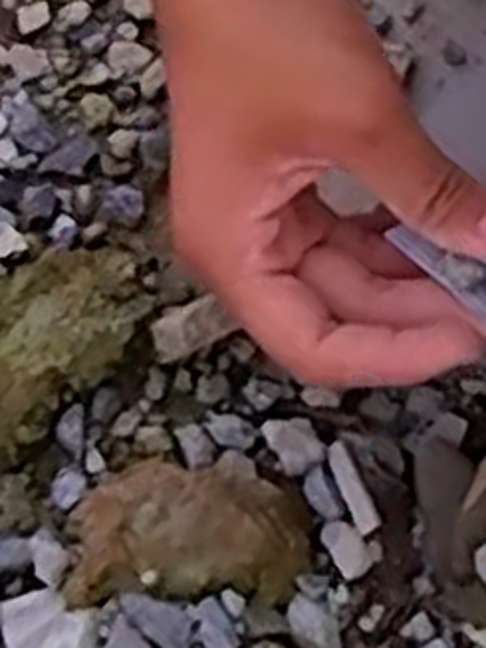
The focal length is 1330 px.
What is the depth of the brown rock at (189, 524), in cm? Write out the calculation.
Edges: (72, 529), (308, 526)
Actual size ~ 7.0 cm
Apparent size = sqrt((308 - 72)**2 + (529 - 526)**2) = 236 px
Distance = focal length * actual size / apparent size = 1330 * 7.0 / 236 = 39.4 cm
